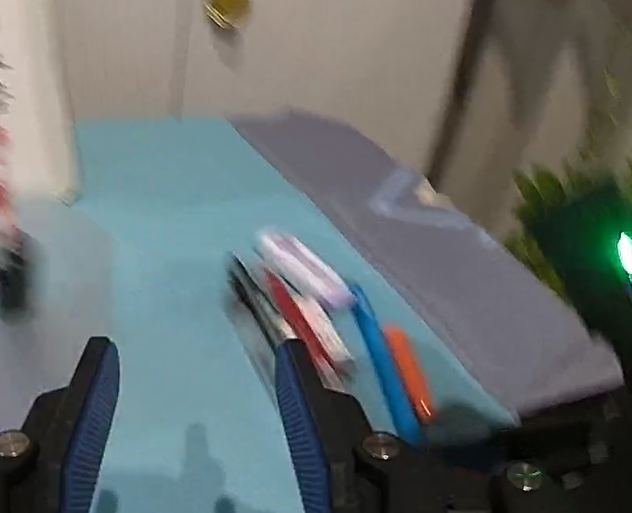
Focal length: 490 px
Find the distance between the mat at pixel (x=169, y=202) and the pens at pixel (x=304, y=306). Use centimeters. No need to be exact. Looks like 15 cm.
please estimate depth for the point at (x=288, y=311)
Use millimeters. About 282 mm from the camera.
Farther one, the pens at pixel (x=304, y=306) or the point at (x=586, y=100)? The farther one is the point at (x=586, y=100).
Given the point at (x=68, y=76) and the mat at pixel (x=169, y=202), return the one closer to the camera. Pretty sure it's the mat at pixel (x=169, y=202).
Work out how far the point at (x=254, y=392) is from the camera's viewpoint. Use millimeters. I'd estimate 242 mm.
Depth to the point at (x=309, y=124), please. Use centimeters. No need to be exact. Around 57 cm.
